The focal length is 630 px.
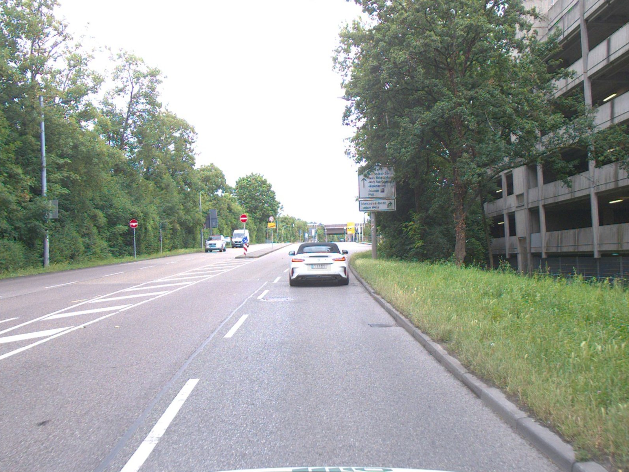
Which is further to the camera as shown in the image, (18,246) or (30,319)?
(18,246)

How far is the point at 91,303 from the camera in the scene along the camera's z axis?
51.3 ft

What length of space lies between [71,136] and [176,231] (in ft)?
87.6

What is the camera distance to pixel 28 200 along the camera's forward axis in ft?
102

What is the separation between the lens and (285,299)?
52.2 feet

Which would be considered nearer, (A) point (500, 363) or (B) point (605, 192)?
(A) point (500, 363)

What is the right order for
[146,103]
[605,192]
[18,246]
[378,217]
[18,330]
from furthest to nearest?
[146,103], [378,217], [605,192], [18,246], [18,330]

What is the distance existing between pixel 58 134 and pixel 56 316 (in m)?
24.1

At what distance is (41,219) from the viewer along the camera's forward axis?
30462 mm

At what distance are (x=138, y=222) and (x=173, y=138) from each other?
22.0 meters

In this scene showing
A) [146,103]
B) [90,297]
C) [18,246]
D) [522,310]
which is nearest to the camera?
[522,310]

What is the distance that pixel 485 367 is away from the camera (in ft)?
21.6

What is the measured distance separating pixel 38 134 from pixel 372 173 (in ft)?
55.1

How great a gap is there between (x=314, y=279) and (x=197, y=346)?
9.90 metres

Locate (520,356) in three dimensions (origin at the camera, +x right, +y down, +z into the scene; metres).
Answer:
(2.10, 1.17, 6.49)

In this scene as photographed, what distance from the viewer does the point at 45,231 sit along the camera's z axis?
3095cm

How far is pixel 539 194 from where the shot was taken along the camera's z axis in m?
40.9

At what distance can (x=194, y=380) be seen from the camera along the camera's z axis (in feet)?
22.9

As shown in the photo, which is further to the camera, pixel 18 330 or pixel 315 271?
pixel 315 271

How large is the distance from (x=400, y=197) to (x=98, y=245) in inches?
759

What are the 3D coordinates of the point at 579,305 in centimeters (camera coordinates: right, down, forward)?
(394, 98, 947)

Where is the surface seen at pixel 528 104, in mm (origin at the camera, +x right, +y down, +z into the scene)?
(8240, -4847, 24522)

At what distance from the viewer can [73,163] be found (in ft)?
126
